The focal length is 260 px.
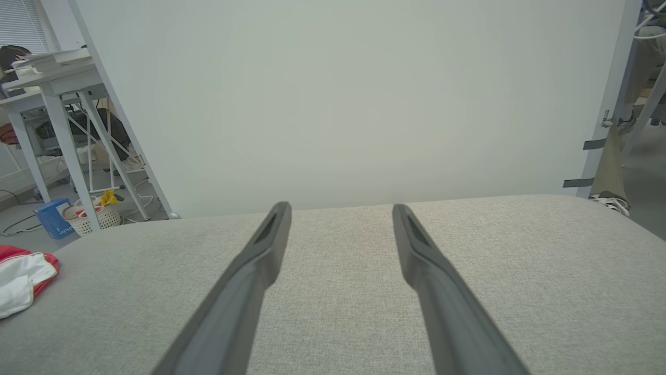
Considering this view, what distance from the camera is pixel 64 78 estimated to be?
34.76 inches

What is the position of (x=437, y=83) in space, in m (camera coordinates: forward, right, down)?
(0.544, 0.226, -0.220)

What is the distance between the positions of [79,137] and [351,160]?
2.696 metres

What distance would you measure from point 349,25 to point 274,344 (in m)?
0.569

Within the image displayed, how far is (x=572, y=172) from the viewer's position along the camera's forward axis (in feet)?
1.872

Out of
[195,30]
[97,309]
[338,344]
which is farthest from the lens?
[195,30]

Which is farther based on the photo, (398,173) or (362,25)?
(398,173)

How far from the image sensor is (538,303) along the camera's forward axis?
0.246 meters

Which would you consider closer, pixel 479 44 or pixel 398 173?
pixel 479 44

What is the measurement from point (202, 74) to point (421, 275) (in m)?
0.727

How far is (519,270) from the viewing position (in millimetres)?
286

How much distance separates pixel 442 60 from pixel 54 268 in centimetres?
80.3

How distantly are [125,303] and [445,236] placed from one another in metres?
0.441

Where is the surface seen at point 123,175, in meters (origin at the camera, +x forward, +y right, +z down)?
(1.371, -1.138, -0.060)

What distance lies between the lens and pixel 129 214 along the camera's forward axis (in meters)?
1.567

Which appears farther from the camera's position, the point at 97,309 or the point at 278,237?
the point at 97,309

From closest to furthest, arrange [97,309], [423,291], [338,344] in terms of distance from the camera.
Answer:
[423,291], [338,344], [97,309]

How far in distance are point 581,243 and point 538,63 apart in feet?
1.229

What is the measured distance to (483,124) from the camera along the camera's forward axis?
0.565 metres

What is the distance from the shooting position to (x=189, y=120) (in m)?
0.703

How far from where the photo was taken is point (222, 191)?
2.609 ft

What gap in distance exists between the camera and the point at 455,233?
0.366m

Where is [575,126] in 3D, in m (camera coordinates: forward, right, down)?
(0.529, 0.520, -0.127)
